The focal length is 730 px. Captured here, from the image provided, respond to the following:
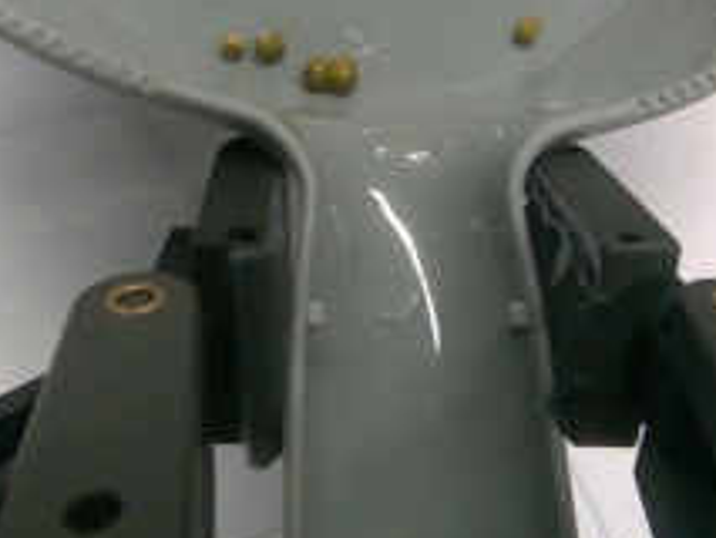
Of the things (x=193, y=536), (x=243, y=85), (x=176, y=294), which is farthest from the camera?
(x=243, y=85)

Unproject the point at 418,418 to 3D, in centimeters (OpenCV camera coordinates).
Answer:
(0.7, 1.7, 8.1)

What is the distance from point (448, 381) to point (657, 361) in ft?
0.072

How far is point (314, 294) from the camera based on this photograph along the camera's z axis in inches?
3.39

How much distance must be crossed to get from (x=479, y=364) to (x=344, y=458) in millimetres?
18

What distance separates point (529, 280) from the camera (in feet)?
0.285

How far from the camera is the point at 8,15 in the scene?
81 millimetres

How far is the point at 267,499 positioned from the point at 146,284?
0.067 metres

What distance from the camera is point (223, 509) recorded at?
0.412ft

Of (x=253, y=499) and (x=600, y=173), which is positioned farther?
(x=253, y=499)

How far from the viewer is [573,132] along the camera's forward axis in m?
0.093

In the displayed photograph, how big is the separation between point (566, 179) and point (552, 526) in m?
0.039

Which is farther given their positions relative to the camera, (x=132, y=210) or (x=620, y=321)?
(x=132, y=210)

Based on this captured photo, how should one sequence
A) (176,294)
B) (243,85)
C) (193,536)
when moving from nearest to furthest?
1. (193,536)
2. (176,294)
3. (243,85)

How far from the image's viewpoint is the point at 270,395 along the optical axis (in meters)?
0.078

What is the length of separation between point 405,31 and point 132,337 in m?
0.071

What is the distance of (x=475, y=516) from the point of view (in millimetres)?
77

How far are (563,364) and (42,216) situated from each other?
0.104 meters

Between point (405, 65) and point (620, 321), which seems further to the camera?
point (405, 65)

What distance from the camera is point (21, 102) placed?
148 millimetres

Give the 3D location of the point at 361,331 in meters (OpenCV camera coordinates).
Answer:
(0.000, 0.007, 0.085)

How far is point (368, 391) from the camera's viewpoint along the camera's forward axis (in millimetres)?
82

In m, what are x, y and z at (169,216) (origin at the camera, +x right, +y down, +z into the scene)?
(-0.037, -0.010, 0.144)
